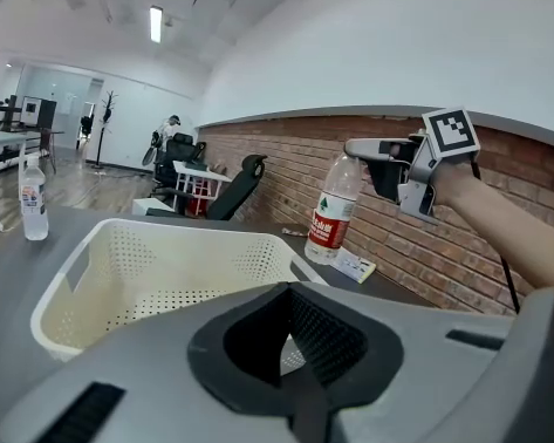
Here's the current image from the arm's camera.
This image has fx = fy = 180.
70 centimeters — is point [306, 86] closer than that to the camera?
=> no
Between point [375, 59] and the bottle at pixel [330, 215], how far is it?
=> 84.6 centimeters
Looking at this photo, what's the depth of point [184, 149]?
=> 272.2 centimeters
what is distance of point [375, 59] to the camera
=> 54.1 centimeters
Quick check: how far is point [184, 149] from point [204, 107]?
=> 127.3 centimeters
